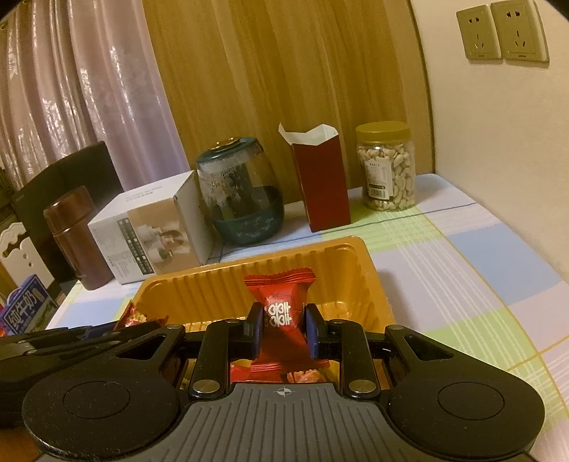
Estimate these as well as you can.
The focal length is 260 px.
### Give me the direct distance from the red candy at (280, 302) to the surface at (361, 285). A rough figure will do.
The Euclidean distance from the red candy at (280, 302) to the surface at (361, 285) measures 5 inches.

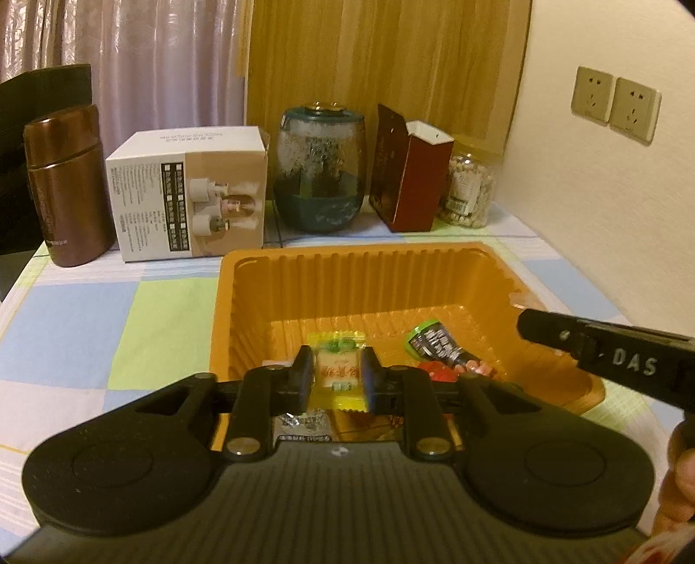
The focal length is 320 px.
### Give me the direct distance from the green-black packet at (435, 343) to the white box at (187, 195). A rough figure will do.
The Euclidean distance from the green-black packet at (435, 343) to the white box at (187, 195) measures 12 inches.

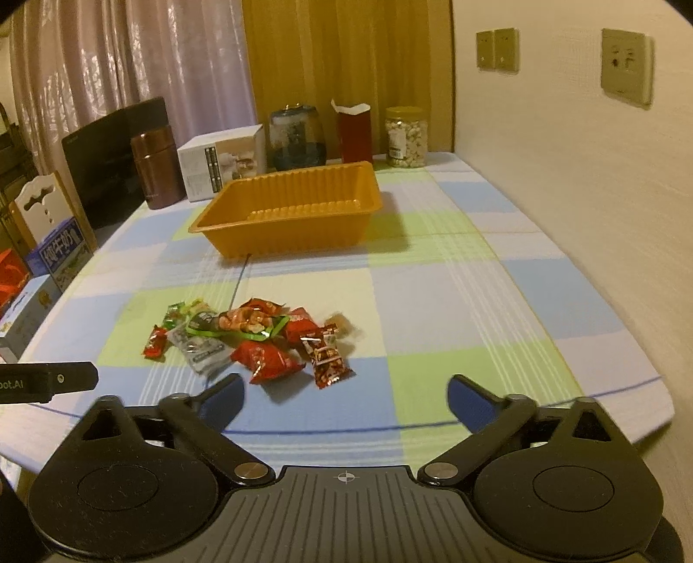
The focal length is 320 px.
### Give me the direct distance from the snacks at (256, 336) to the surface at (356, 269). A rough figure will do.
The Euclidean distance from the snacks at (256, 336) to the surface at (356, 269) measures 7 inches.

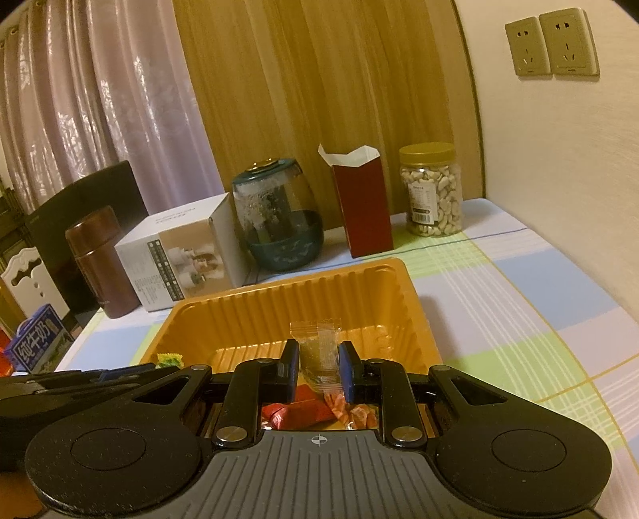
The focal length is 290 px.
### Give me the direct distance from the orange plastic tray at (280, 284) to the surface at (140, 70). A rough figure will do.
The Euclidean distance from the orange plastic tray at (280, 284) to the surface at (140, 70) measures 58 inches.

